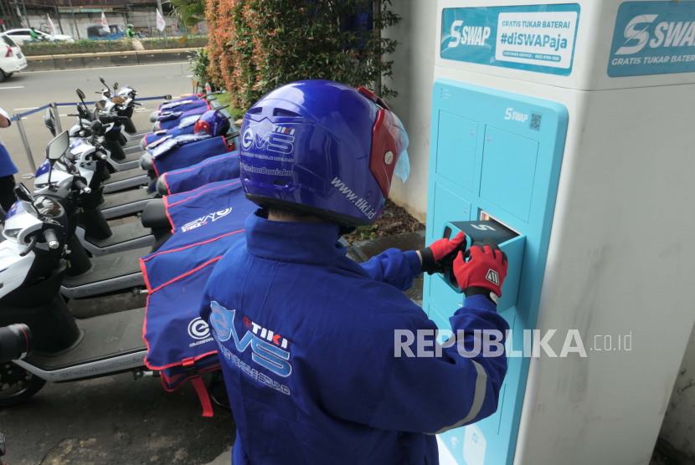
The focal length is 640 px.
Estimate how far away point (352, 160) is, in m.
1.300
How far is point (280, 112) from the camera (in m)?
1.282
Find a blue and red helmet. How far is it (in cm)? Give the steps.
Position in the image: (321, 152)
Opposite edges: (241, 142), (409, 164)
Apparent size = √((409 − 241)² + (164 − 142)²) = 169 px
Actual size ≈ 34.1 cm
Depth = focal length × actual size ÷ apparent size = 640 × 34.1 ÷ 169 = 129.1 cm
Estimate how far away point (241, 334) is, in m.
1.282
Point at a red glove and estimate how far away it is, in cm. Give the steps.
Position in the image: (481, 269)
Opposite edges: (478, 293), (487, 237)
Apparent size = √((487 − 478)² + (293 − 237)²) = 57 px
Actual size ≈ 12.8 cm
Depth = focal length × actual size ÷ apparent size = 640 × 12.8 ÷ 57 = 143.7 cm
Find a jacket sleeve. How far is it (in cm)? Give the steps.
Position in the image: (445, 374)
Opposite edges: (388, 429), (503, 319)
Apparent size = √((503 − 388)² + (429 − 319)²) = 159 px
Actual size ≈ 30.8 cm
Depth = focal length × actual size ÷ apparent size = 640 × 30.8 ÷ 159 = 124.0 cm
